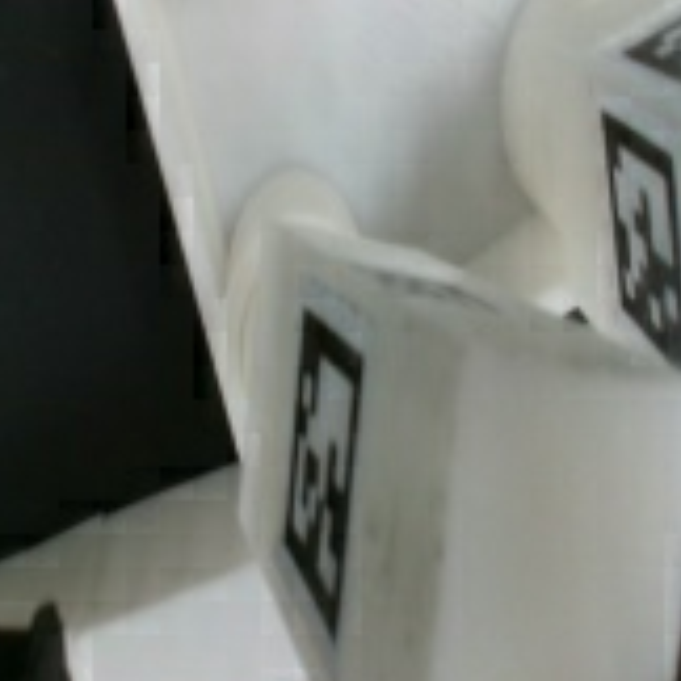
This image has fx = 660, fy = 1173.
Which is more close to camera, the spot at (481, 519) or the spot at (317, 615)? Answer in a sentence.
Checking the spot at (481, 519) against the spot at (317, 615), the one with less depth is the spot at (481, 519).

Which is further off, the spot at (578, 552) or the spot at (514, 187)? Answer in a sentence.
Out of the spot at (578, 552) and the spot at (514, 187), the one further from the camera is the spot at (514, 187).

How far off is the spot at (317, 615) from the spot at (422, 590), in inches? Answer in a sentence.
In the real scene, the spot at (422, 590) and the spot at (317, 615) are separated by 0.9 inches, point to point.

Is the spot at (657, 514) nearer to the point the photo was taken from than the spot at (481, 245)?
yes

Let me know the depth of the spot at (422, 590). Give it in inches. Answer in a sentence.
The z-distance from the camera to the spot at (422, 590) is 2.7 inches.

